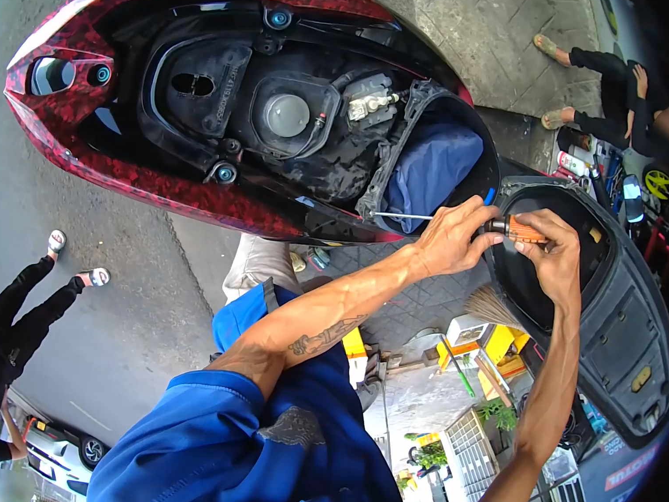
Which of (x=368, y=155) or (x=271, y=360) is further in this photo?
(x=368, y=155)

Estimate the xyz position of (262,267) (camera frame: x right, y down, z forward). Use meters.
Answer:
(-0.148, 0.035, 0.552)

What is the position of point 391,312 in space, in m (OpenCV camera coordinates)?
(0.382, 0.408, 1.756)

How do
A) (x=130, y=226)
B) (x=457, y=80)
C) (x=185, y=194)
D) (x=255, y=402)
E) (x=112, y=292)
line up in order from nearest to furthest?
(x=255, y=402) < (x=185, y=194) < (x=457, y=80) < (x=130, y=226) < (x=112, y=292)

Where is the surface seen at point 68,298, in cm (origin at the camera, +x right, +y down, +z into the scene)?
(-154.9, 30.8, 100.2)

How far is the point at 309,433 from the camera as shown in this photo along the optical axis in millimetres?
203

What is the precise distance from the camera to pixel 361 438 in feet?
0.84

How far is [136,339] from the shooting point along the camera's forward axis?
1623 millimetres

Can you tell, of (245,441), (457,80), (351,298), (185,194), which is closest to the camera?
(245,441)

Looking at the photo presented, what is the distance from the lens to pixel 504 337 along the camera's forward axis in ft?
5.58

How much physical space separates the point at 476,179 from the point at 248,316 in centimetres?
64.7

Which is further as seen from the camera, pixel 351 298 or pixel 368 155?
pixel 368 155

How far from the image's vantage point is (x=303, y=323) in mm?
312

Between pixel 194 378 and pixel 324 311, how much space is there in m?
0.17

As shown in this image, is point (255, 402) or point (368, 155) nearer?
point (255, 402)

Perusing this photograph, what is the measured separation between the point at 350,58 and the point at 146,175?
30.5 centimetres

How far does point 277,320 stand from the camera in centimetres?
30.5

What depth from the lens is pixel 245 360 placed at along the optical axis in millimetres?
253

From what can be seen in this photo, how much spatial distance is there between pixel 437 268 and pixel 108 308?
2046 mm

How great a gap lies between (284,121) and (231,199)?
0.12 m

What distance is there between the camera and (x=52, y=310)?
2.910 feet

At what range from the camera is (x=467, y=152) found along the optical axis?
0.53m

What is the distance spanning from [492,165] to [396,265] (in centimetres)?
47.5
